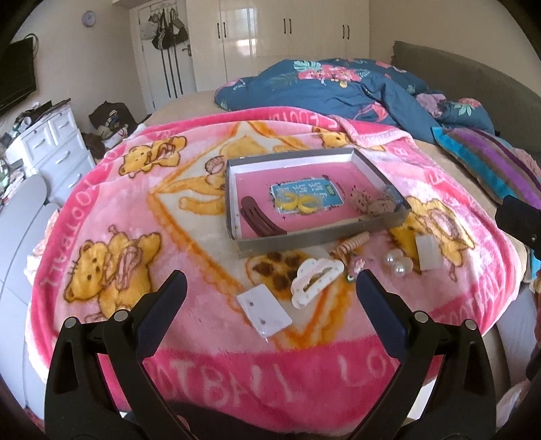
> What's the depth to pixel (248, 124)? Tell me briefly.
The distance between the lens and pixel (248, 124) is 594 millimetres.
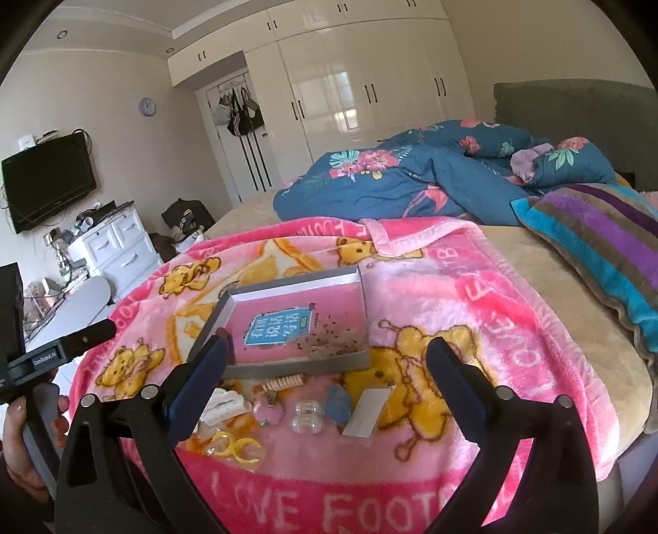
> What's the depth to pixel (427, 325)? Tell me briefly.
The distance between the lens and pixel (427, 325) is 361 millimetres.
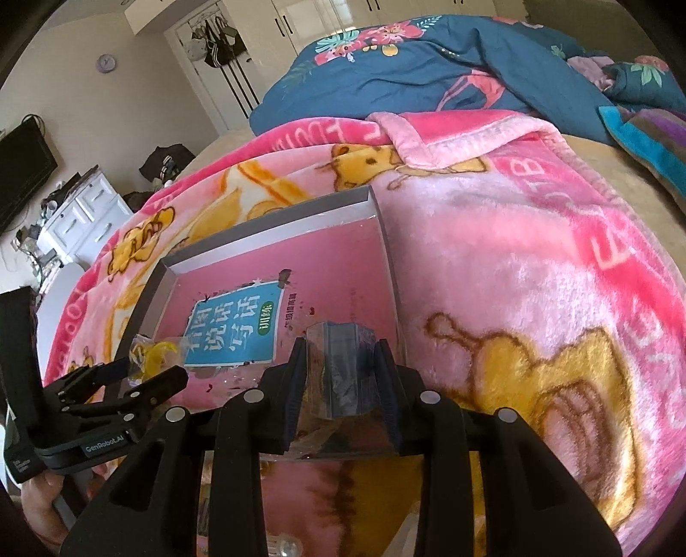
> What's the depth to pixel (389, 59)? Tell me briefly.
The distance between the lens and pixel (389, 59) is 316 millimetres.
